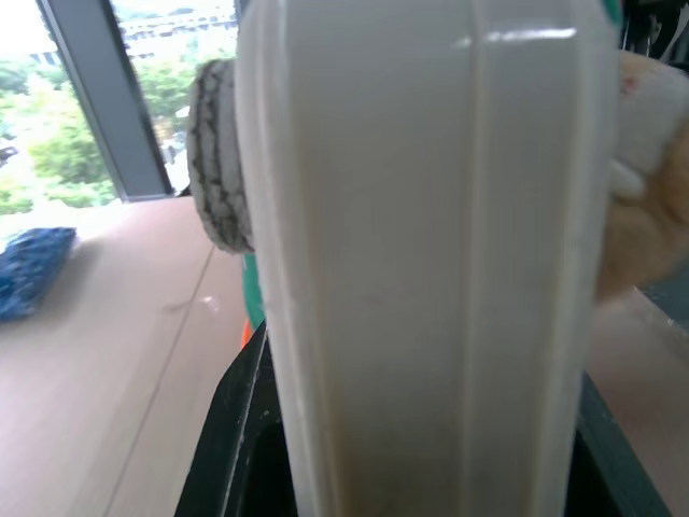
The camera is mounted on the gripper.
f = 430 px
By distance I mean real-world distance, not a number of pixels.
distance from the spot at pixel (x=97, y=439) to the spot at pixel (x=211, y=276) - 18 cm
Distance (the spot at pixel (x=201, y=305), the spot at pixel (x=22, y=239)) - 22 cm
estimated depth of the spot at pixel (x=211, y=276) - 42 cm
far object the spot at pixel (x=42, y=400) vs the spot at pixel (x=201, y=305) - The spot at pixel (x=201, y=305)
